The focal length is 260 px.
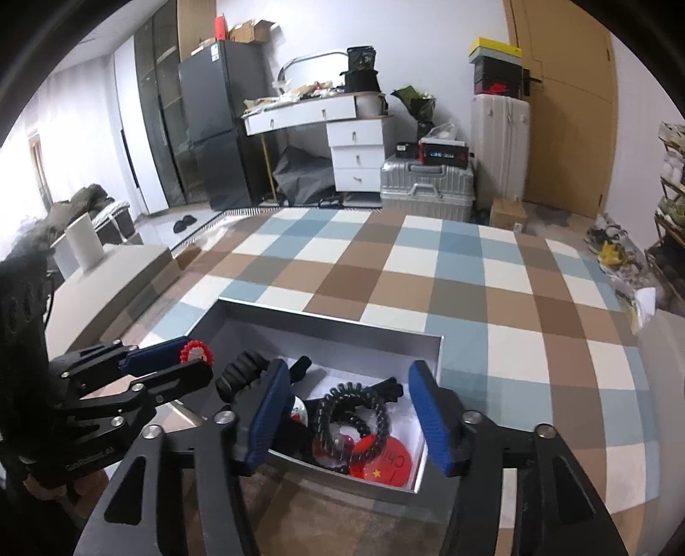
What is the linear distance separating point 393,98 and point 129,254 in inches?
70.29

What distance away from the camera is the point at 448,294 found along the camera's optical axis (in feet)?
0.915

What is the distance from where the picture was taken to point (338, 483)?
11.7 centimetres

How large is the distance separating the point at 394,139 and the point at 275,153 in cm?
94.9

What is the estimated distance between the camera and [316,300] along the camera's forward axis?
291mm

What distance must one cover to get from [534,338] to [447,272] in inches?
5.28

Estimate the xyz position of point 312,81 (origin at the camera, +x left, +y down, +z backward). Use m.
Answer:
(0.277, -1.587, -1.447)

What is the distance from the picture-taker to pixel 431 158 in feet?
3.593

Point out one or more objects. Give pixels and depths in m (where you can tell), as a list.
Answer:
- checked tablecloth (492, 299): 0.265 m
- white cylinder (84, 241)
- black bead bracelet (351, 417)
- grey open box (325, 324): 0.184 m

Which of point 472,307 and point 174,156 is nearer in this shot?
point 472,307

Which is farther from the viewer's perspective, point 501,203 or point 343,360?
point 501,203

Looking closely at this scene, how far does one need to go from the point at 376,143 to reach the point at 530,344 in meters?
1.452

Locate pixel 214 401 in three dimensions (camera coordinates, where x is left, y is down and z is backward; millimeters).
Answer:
(116, 90, -192)

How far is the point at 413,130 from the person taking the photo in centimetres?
153.6

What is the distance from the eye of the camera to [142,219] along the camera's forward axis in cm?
246.6

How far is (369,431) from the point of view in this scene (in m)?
0.171

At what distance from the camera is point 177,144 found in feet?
5.624

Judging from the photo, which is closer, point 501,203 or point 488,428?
point 488,428
